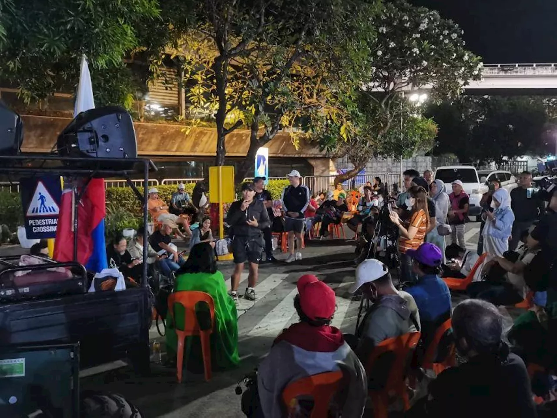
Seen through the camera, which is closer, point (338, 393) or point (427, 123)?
point (338, 393)

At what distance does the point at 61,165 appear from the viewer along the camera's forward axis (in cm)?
443

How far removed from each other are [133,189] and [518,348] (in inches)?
127

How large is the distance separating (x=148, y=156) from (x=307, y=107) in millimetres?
8040

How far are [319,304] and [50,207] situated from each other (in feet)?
12.8

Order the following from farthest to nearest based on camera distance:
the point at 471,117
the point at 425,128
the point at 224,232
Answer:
the point at 471,117 → the point at 425,128 → the point at 224,232

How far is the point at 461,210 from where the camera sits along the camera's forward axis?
1035 cm

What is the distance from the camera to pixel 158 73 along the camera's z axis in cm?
1555

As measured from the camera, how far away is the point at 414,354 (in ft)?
12.6

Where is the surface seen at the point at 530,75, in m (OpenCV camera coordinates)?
(19.56, -10.31, 41.00)

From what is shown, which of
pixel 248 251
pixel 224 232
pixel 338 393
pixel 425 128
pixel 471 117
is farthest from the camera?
pixel 471 117

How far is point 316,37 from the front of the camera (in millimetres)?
13133

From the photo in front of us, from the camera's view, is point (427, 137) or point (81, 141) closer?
point (81, 141)

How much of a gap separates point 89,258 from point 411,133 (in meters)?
22.6

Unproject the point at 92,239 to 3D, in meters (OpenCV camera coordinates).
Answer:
(-1.80, 0.30, 5.11)

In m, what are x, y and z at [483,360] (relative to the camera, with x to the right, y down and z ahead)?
(0.93, 0.69, 2.39)

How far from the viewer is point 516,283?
5723 millimetres

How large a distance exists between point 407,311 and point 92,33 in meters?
6.06

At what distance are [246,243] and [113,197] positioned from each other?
8.29 meters

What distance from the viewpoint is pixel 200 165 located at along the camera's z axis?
76.1 feet

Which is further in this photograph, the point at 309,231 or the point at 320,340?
the point at 309,231

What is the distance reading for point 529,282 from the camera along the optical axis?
4770 mm

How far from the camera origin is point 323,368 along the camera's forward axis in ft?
9.13
